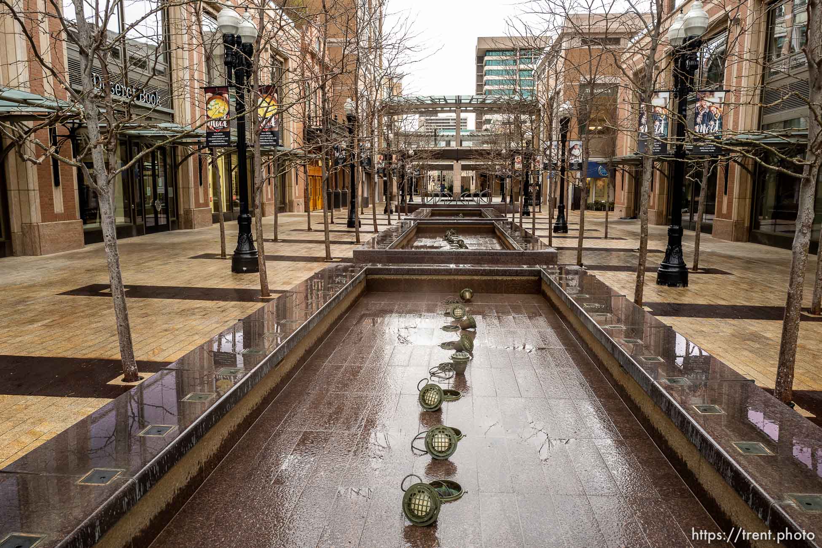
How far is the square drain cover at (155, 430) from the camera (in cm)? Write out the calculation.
Endpoints: (138, 435), (175, 426)
True span ≈ 25.1 cm
Apparent span = √((175 - 138)² + (435 - 426)²) = 38 px
Focal length ≈ 590 px
Distance = focal length · true span / apparent span = 590 · 25.1 / 38 = 389.7 cm
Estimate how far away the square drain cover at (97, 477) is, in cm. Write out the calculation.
Endpoints: (78, 482), (123, 469)
True span ≈ 26.0 cm
Apparent span = √((123 - 78)² + (482 - 469)²) = 47 px
Distance = focal length · true span / apparent span = 590 · 26.0 / 47 = 326.4 cm
